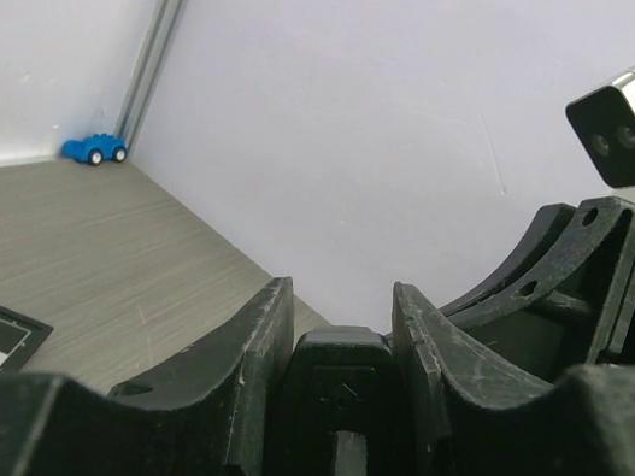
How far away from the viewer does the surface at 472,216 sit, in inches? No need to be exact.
28 in

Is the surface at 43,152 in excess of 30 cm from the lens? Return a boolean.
true

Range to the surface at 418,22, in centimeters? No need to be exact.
68 cm

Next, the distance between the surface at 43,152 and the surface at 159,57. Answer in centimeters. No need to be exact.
24 cm

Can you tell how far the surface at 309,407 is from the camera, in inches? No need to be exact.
4 in

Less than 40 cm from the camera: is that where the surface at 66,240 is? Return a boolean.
false

